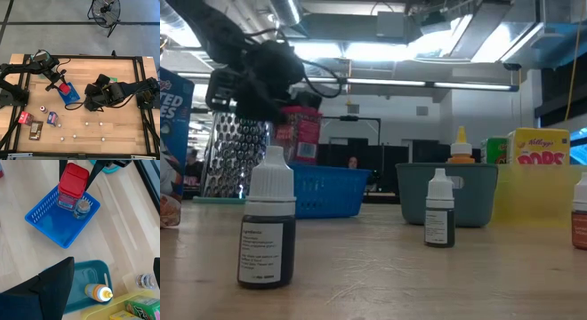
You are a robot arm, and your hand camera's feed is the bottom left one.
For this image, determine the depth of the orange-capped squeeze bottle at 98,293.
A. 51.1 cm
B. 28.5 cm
B
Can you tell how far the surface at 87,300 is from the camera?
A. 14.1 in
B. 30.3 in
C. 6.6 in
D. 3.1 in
A
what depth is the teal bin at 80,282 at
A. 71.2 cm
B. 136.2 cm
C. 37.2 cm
C
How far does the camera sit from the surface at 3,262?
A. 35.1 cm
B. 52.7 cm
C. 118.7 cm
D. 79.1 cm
A
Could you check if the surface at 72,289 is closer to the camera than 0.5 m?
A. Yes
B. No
A
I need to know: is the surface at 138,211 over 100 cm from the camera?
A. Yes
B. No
B
